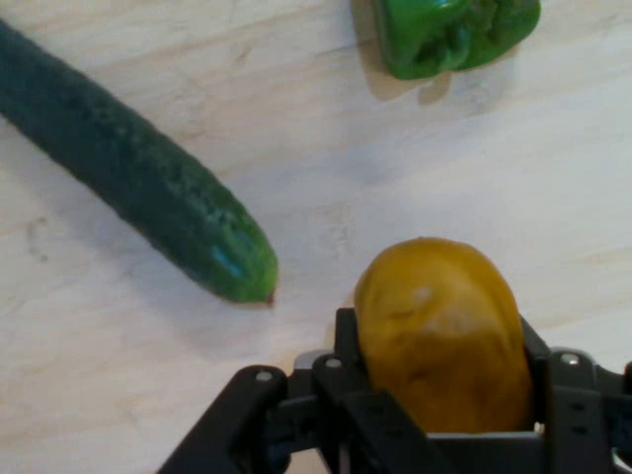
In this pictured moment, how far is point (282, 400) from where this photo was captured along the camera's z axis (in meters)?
0.135

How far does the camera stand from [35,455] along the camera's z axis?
276mm

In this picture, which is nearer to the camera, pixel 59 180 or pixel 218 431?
pixel 218 431

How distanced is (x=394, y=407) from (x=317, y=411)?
29 mm

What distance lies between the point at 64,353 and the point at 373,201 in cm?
16.1

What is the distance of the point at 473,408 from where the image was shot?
5.59 inches

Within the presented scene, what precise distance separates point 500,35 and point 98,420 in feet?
0.819

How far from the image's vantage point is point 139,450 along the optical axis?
270 mm

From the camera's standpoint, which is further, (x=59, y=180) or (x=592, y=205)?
(x=59, y=180)

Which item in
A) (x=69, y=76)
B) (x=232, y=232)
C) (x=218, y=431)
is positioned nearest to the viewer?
(x=218, y=431)

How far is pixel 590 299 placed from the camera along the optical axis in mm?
255

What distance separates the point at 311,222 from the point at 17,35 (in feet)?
0.547

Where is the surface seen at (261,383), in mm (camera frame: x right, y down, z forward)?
(-12, 32, 131)

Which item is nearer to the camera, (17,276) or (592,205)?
(592,205)

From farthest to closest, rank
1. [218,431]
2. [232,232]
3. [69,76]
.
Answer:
[69,76] > [232,232] > [218,431]

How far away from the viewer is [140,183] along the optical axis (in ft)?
0.823

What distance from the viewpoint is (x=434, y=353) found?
14.5 centimetres

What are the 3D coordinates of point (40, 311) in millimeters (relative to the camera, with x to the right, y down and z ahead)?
(-132, 36, 288)

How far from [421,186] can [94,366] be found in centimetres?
17.3

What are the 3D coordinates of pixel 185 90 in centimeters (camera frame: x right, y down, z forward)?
(-6.6, -7.3, 29.9)

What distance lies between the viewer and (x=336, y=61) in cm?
29.1

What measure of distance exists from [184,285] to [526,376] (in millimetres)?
175

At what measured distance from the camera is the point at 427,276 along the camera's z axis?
154 mm
